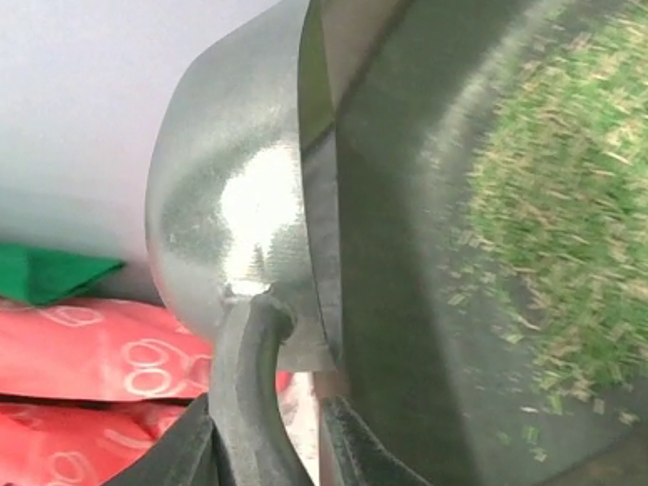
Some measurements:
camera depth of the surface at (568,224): 30.9 centimetres
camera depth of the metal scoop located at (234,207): 15.0 centimetres
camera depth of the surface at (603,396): 26.0 centimetres
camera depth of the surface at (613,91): 31.8 centimetres
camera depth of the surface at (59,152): 43.7 centimetres
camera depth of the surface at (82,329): 40.8 centimetres
